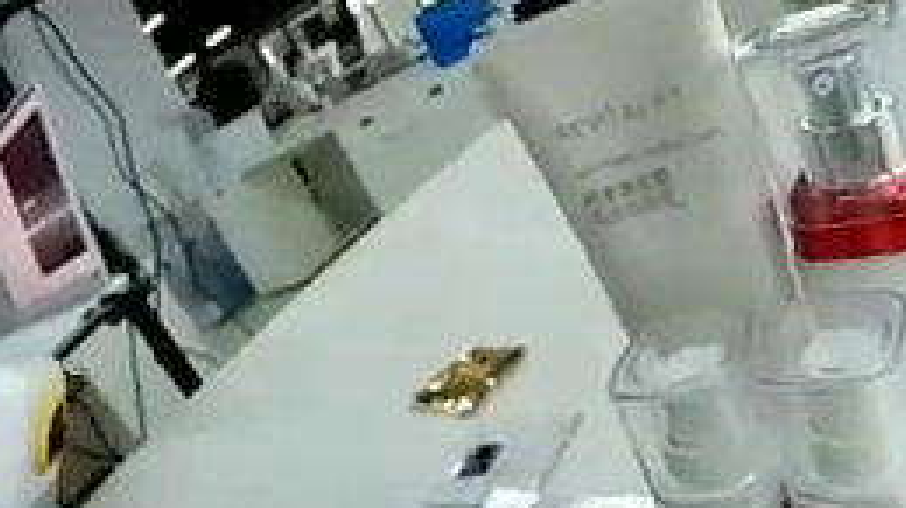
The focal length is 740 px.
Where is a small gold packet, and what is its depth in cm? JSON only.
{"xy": [470, 380], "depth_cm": 46.0}
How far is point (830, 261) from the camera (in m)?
0.149
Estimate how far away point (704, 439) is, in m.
0.140
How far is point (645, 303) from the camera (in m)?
0.184
